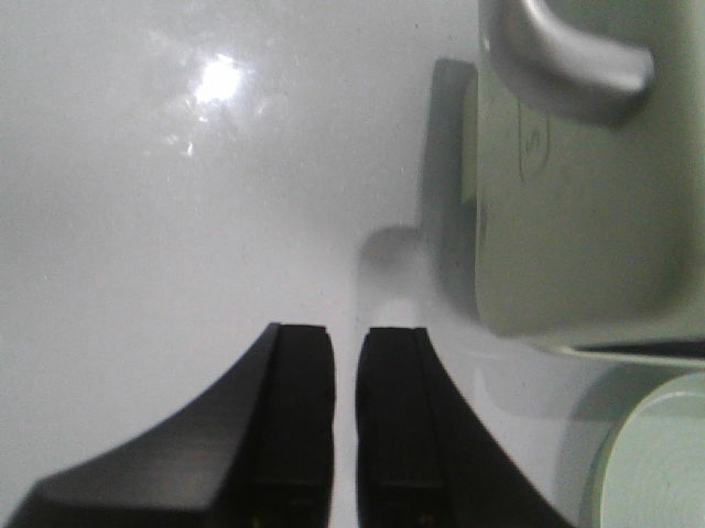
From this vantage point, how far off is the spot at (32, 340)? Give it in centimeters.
29.6 centimeters
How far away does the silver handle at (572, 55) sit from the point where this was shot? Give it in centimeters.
13.8 centimeters
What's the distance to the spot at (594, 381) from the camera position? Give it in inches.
14.6 inches
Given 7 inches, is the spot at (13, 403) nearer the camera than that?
nope
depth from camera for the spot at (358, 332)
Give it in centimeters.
34.2 centimeters
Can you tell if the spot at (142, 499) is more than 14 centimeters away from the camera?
nope
